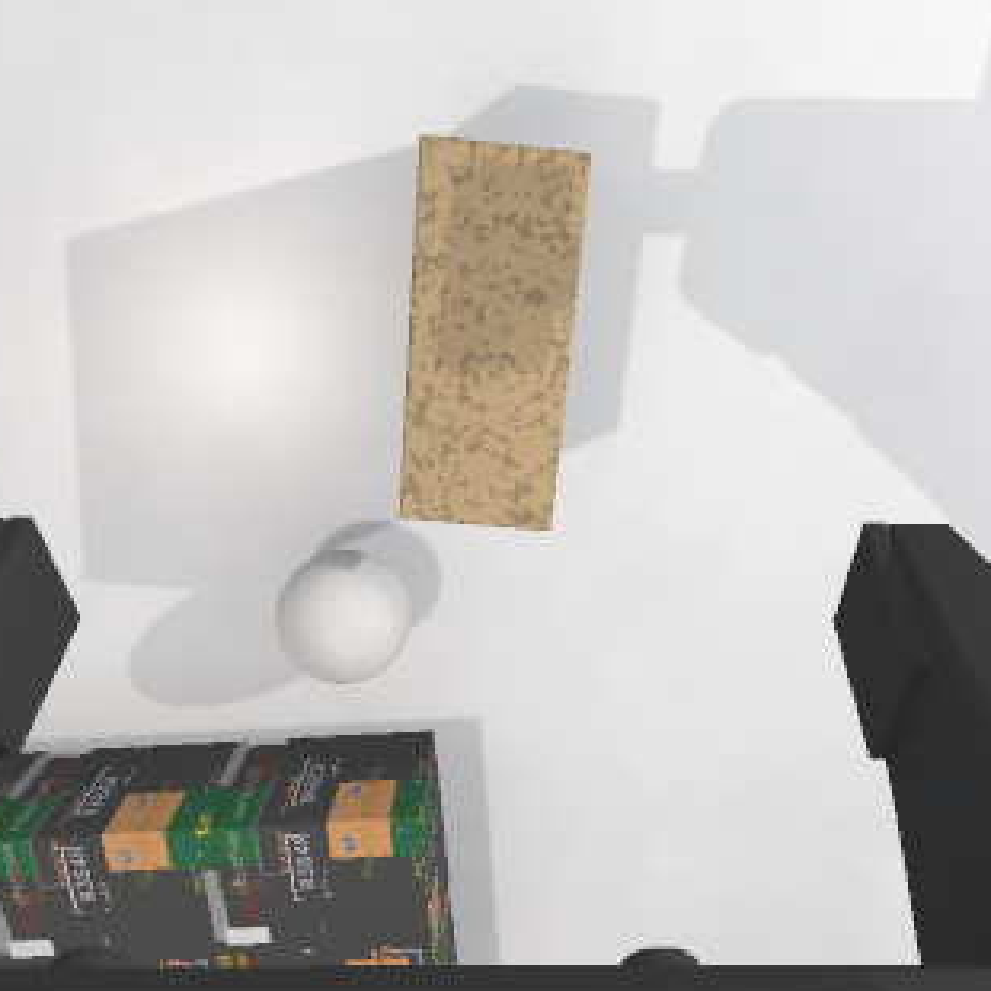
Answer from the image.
**Question:** If you want to line up with the ball, is it a left or a right move? Format: JSON
**Answer:** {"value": "left"}

**Question:** What distance along the pointing axis separates the jaws from the ball in centimetres? Format: JSON
**Answer:** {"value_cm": 10.8}

**Question:** How far would the fingers have to move in a straight line to touch the box at (490, 330) in centimetres? Format: JSON
**Answer:** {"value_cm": 13.0}

**Question:** Tell the distance of the fingers tips to the box at (215, 855). Answer in centimetres. Format: JSON
**Answer:** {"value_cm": 22.6}

**Question:** Compared with the jaws, is the point at (954, 187) on the left or the right? Format: JSON
**Answer:** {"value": "right"}

